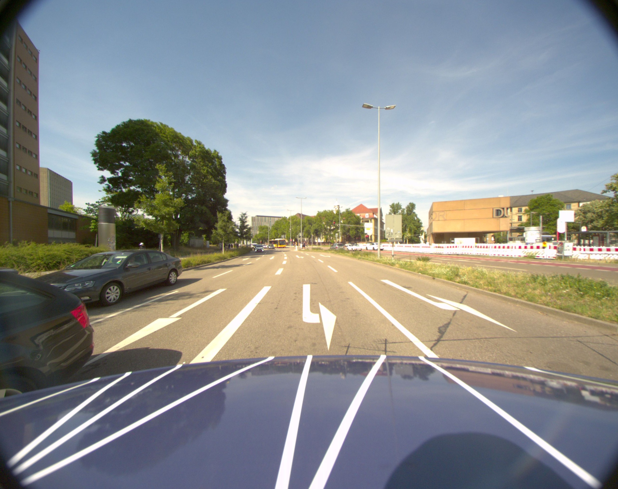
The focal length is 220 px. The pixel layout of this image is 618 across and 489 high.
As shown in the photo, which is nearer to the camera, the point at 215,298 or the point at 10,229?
the point at 215,298

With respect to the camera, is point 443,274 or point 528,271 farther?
point 528,271

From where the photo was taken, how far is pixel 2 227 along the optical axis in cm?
1575

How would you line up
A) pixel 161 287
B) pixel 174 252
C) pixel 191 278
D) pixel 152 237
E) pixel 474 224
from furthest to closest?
pixel 152 237
pixel 474 224
pixel 174 252
pixel 191 278
pixel 161 287

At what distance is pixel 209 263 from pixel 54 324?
56.3 ft

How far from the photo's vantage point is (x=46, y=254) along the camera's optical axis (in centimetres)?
1238

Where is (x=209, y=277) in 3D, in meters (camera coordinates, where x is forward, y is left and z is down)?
(11.50, 5.35, 1.60)

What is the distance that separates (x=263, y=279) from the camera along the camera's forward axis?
401 inches

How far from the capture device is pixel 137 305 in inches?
245

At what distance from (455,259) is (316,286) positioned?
16.8 m

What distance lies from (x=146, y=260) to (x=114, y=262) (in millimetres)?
893

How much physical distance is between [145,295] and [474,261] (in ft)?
68.6

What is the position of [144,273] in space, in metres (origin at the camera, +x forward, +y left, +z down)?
(7.01, 5.34, 0.85)

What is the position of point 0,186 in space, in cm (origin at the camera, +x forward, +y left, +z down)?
(3237, 4623, -898)

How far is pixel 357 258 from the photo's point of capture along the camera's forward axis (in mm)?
18186

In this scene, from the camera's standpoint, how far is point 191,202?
101ft

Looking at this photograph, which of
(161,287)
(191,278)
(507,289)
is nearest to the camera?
(507,289)

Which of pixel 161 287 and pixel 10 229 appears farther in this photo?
pixel 10 229

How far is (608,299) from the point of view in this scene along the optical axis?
470 cm

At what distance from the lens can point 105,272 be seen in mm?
7270

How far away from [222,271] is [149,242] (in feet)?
108

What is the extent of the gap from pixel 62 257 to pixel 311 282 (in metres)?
15.2

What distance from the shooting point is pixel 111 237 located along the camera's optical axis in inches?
633
